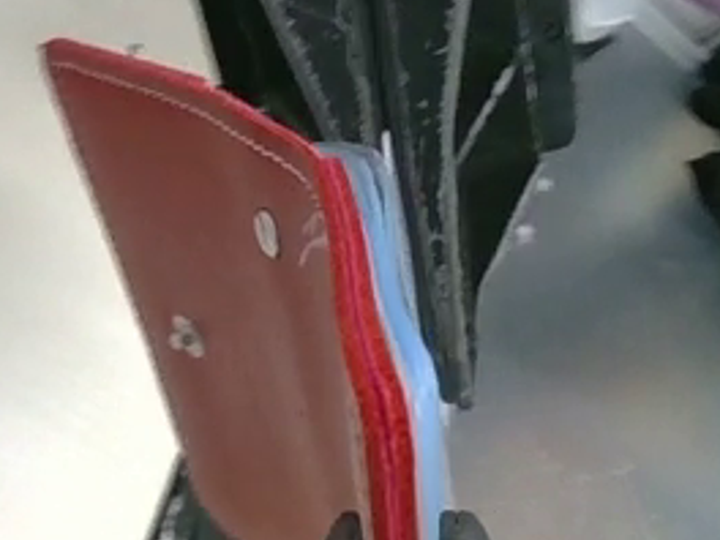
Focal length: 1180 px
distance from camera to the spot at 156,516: 50cm
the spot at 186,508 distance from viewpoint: 51cm
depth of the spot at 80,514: 48cm
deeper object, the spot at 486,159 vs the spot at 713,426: the spot at 713,426
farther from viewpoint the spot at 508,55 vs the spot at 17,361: the spot at 17,361
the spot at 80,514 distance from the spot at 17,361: 7cm
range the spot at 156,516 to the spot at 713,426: 42cm
